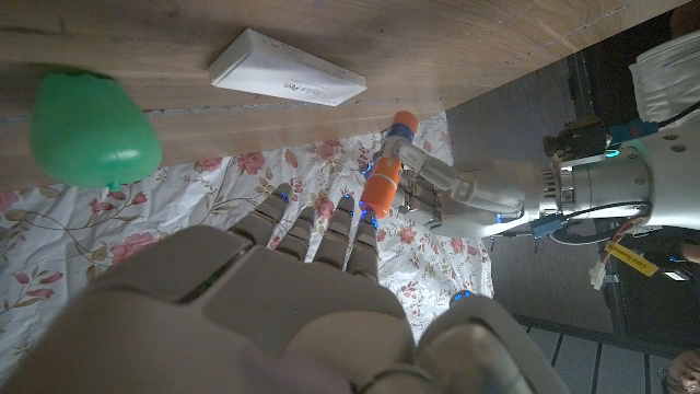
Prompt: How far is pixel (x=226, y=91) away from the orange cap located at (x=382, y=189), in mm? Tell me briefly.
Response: Around 195 mm.

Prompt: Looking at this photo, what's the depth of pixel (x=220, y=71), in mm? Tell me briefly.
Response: Close to 201 mm.

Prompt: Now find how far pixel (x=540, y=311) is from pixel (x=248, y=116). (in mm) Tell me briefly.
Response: Looks like 2375 mm.

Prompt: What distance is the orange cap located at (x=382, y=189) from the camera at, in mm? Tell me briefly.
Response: Estimated at 200 mm.

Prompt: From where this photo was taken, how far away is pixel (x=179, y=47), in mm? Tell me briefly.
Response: Roughly 179 mm.

